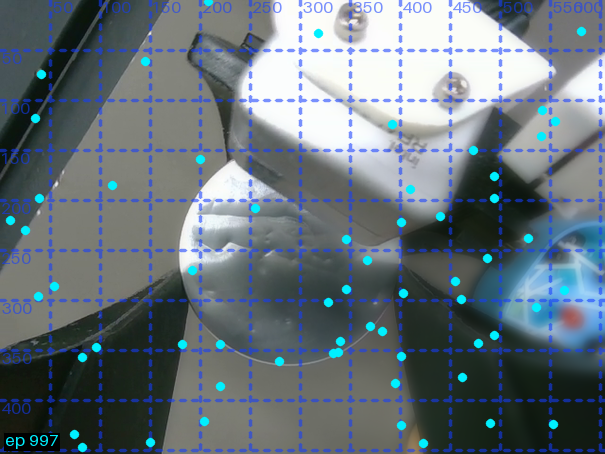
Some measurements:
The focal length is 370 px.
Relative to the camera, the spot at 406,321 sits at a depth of 13 cm.
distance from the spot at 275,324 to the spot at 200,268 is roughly 3 cm
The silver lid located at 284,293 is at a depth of 14 cm.
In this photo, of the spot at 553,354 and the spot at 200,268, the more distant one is the spot at 200,268.
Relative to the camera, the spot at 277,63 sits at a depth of 6 cm.
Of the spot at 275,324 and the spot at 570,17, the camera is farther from the spot at 570,17.
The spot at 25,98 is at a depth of 23 cm.
